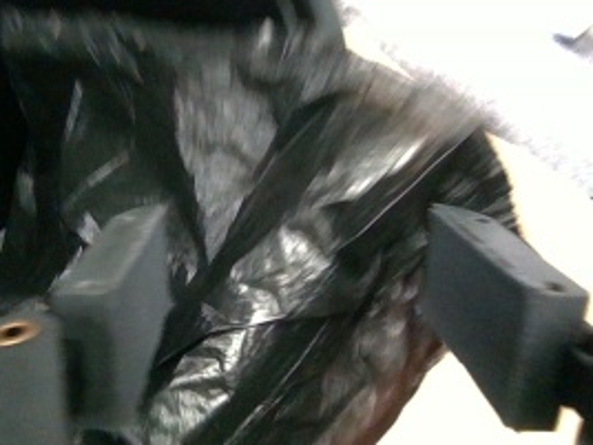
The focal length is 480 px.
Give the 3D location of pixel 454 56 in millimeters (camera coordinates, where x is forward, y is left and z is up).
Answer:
(1353, -431, 457)

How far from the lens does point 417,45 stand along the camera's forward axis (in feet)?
4.434

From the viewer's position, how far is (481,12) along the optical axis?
4.715ft

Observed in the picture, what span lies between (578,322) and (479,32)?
1.521 m

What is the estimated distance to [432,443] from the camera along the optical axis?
1.139ft

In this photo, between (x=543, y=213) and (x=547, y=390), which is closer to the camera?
(x=547, y=390)

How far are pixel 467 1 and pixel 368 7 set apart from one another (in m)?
0.308

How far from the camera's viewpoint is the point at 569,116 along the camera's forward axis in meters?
1.330

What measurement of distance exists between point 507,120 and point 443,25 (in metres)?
0.339

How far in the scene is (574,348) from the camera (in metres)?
0.072

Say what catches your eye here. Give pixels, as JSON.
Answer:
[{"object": "black liner bag", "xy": [273, 280]}]

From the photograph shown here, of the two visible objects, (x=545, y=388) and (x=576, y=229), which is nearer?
(x=545, y=388)

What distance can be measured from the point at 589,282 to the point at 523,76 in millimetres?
1109

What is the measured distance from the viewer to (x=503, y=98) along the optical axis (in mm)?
1319

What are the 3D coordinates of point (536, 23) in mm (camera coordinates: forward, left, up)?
(1448, -695, 581)

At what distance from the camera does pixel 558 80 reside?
1373 mm

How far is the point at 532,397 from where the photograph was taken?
2.98 inches
